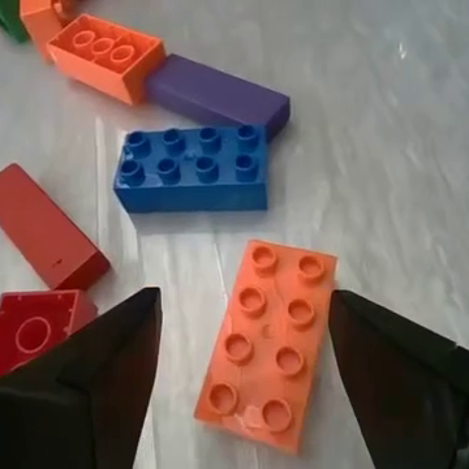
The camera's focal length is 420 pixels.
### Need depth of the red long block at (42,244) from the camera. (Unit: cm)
17.5cm.

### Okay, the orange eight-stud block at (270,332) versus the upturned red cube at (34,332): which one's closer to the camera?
The orange eight-stud block.

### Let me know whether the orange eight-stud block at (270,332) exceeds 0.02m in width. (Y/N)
Y.

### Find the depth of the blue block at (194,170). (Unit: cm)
17.0cm.

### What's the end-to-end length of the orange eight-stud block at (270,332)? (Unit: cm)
6.2cm.

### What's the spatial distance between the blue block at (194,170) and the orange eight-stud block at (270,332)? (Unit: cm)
7.3cm.

